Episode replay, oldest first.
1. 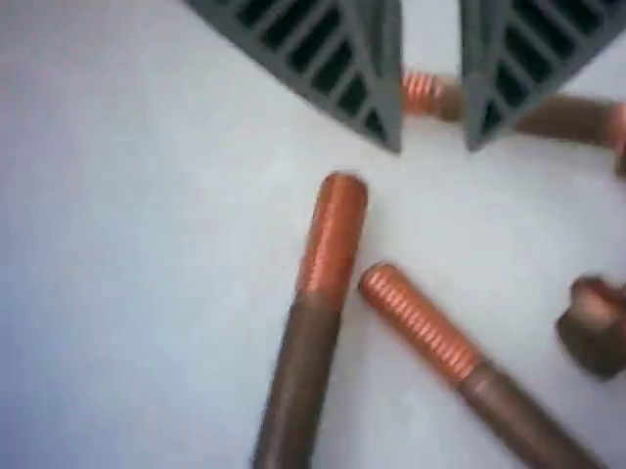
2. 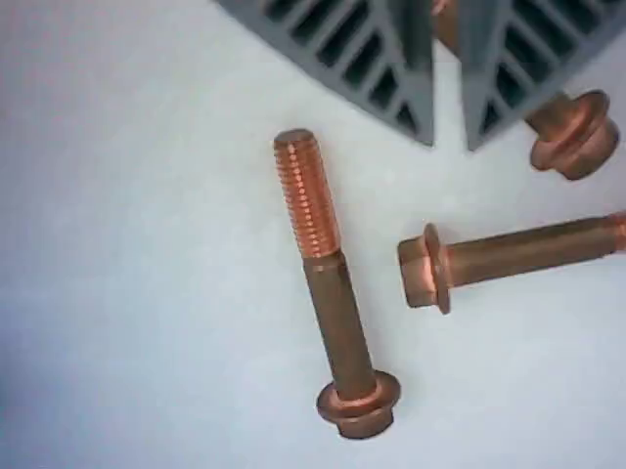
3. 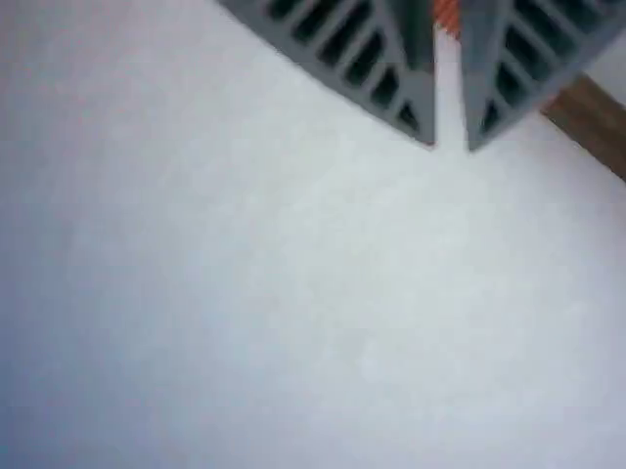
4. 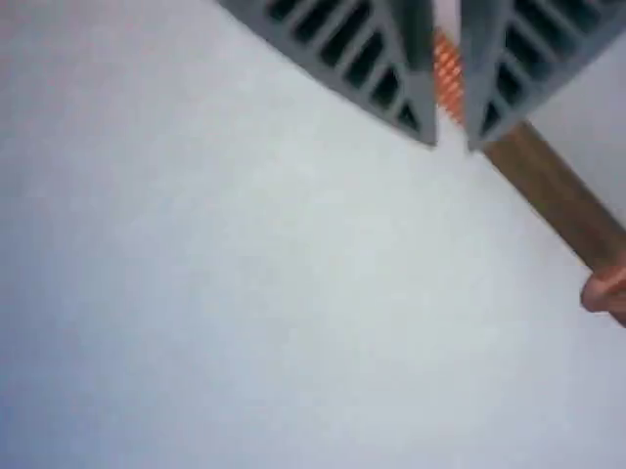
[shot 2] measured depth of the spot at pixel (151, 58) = 10 in
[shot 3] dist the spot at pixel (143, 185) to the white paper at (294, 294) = 3 in
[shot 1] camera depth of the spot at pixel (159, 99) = 7 in
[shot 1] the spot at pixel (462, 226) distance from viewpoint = 8 in
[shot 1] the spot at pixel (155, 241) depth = 8 in
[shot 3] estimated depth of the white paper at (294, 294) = 7 in
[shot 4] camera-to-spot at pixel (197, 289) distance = 7 in
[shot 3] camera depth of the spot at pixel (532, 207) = 7 in
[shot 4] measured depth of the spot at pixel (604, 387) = 7 in
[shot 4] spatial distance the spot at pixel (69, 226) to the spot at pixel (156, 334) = 2 in
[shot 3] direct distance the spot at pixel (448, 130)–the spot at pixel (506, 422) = 5 in
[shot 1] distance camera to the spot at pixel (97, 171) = 7 in
